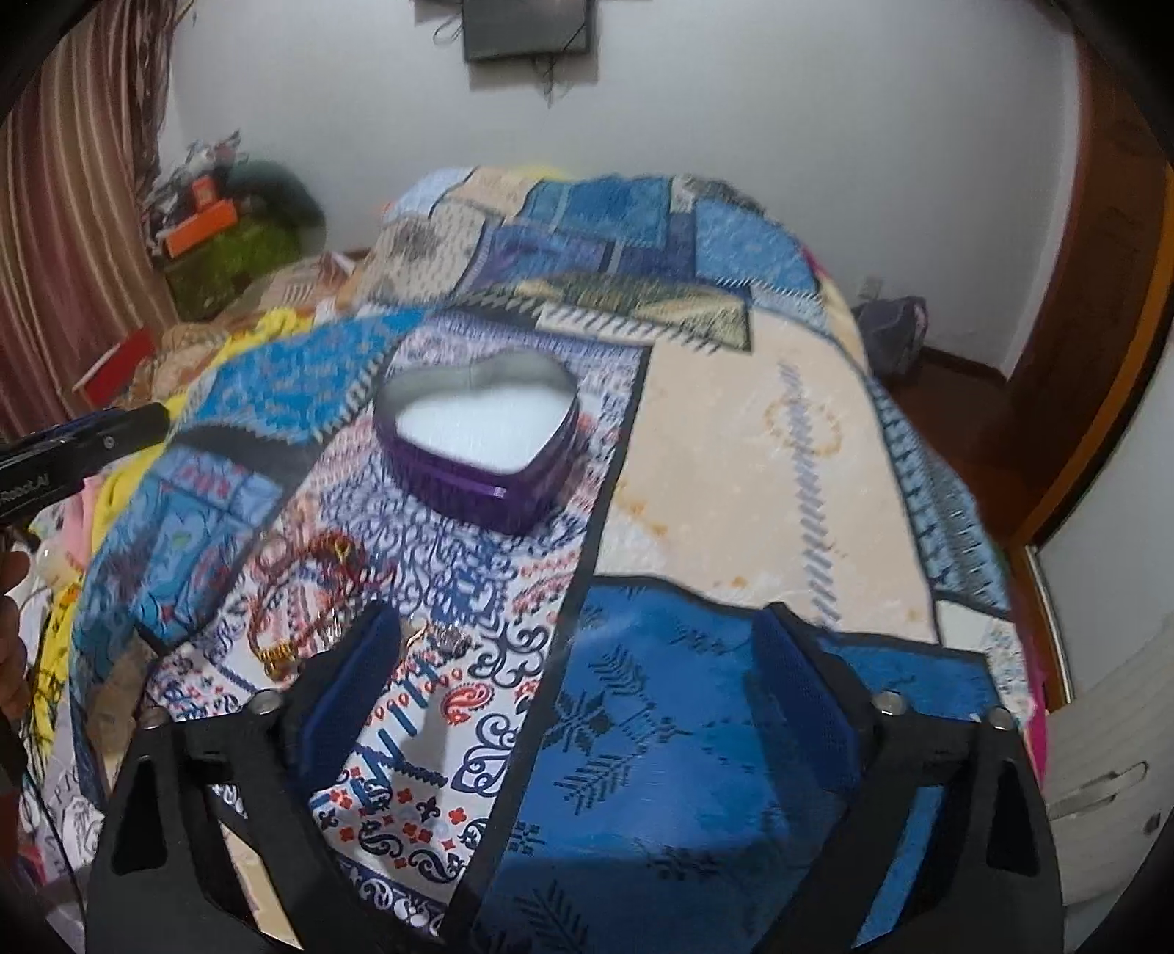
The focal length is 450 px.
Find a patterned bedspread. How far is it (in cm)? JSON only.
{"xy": [605, 753], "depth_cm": 10.9}
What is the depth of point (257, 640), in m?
0.15
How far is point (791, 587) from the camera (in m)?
0.17
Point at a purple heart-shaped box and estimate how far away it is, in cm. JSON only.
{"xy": [511, 501], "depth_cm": 17.7}
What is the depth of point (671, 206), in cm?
66.7
